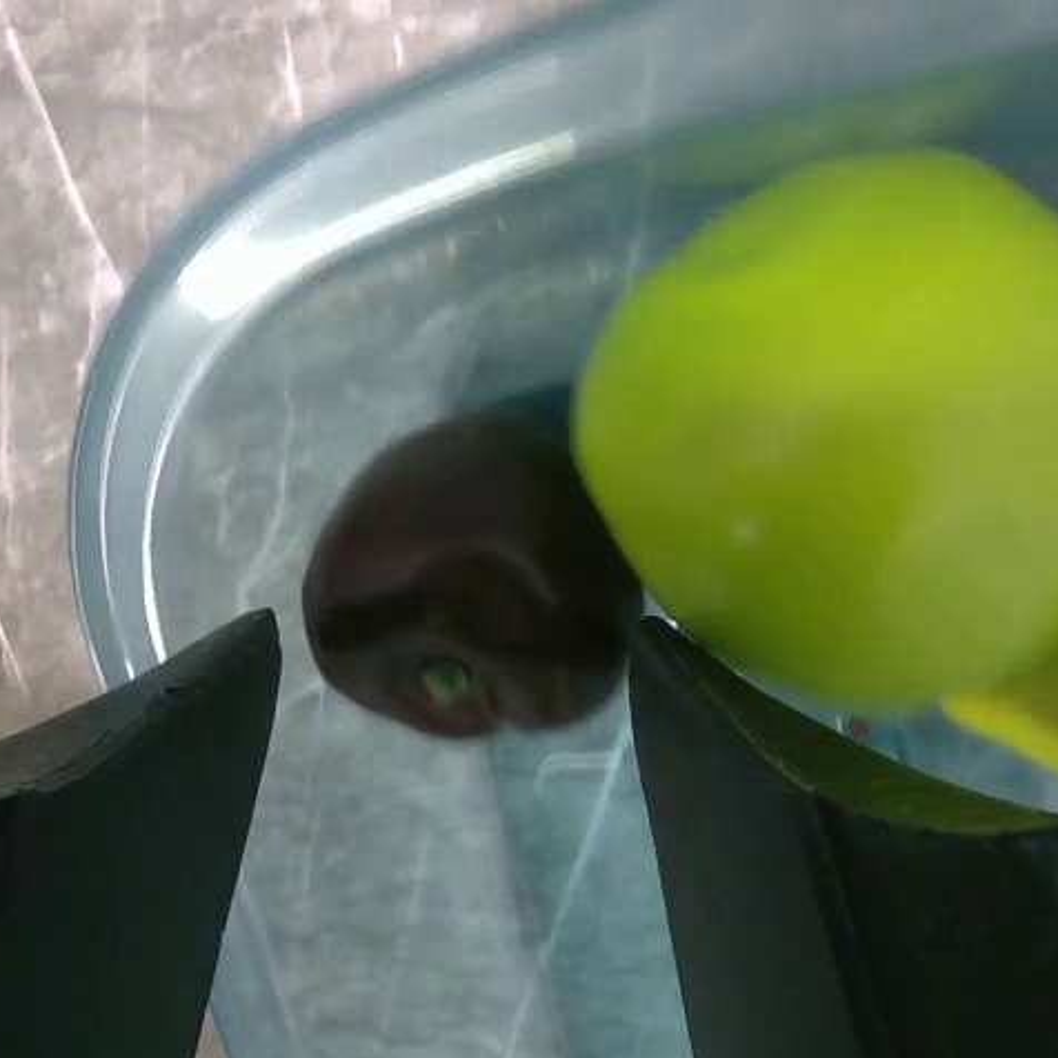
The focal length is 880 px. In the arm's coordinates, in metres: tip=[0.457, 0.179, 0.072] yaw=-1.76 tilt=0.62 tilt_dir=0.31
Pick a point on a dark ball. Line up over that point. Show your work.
Dark ball: pixel (463, 599)
Spot straight below the gripper: (448, 636)
Offset right in the picture ≈ 0.005 m
Offset up in the picture ≈ 0.010 m
Picture right, in the arm's axes = (cos(yaw), sin(yaw)) = (cos(-1.76), sin(-1.76)) = (-0.188, -0.982)
Picture up, in the arm's axes = (-sin(yaw), cos(yaw)) = (0.982, -0.188)
Move = offset right × picture right + offset up × picture up = 0.005 × (-0.188, -0.982) + 0.010 × (0.982, -0.188) = (0.009, -0.007) m
Target = tip + move = (0.457, 0.179) + (0.009, -0.007) = (0.466, 0.172) m
Distance to move = √(0.009² + (-0.007)²) = 0.011 m
Already lined up (within 0.02 m)? 0.011 < 0.02, so yes
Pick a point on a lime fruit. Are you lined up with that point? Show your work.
Lime fruit: pixel (874, 423)
Spot straight below the gripper: (448, 636)
Offset right in the picture ≈ 0.060 m
Offset up in the picture ≈ 0.045 m
Picture right, in the arm's axes = (cos(yaw), sin(yaw)) = (cos(-1.76), sin(-1.76)) = (-0.188, -0.982)
Picture up, in the arm's axes = (-sin(yaw), cos(yaw)) = (0.982, -0.188)
Move = offset right × picture right + offset up × picture up = 0.060 × (-0.188, -0.982) + 0.045 × (0.982, -0.188) = (0.033, -0.067) m
Target = tip + move = (0.457, 0.179) + (0.033, -0.067) = (0.490, 0.112) m
Distance to move = √(0.033² + (-0.067)²) = 0.075 m
Lined up (within 0.02 m)? 0.075 ≥ 0.02, so no
